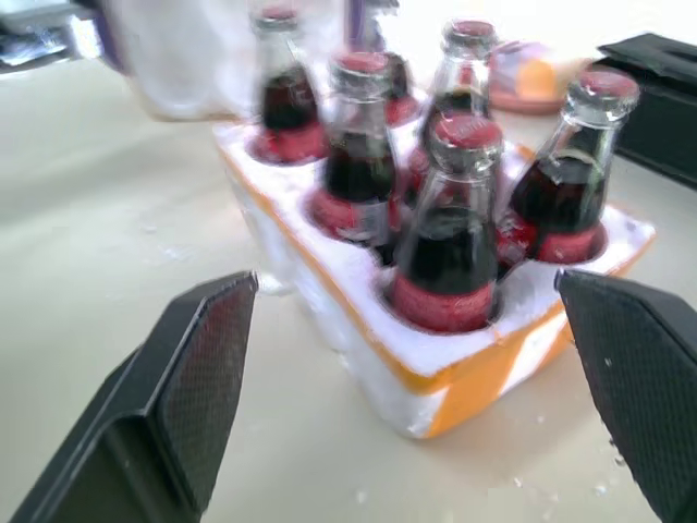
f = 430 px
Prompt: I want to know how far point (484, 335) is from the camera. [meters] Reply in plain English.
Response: Depth: 0.186 m.

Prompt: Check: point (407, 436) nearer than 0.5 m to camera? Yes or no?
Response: Yes.

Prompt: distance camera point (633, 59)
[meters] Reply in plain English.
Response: Somewhere near 0.427 m.

